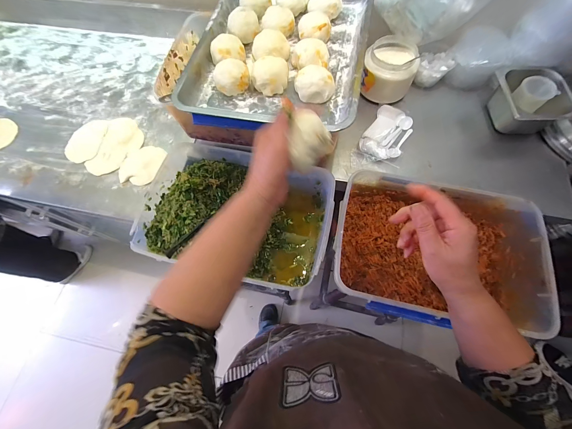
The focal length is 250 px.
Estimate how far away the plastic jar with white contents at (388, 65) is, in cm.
70.9
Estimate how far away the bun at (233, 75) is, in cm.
49.0
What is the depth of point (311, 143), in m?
0.28
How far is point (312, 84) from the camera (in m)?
0.46
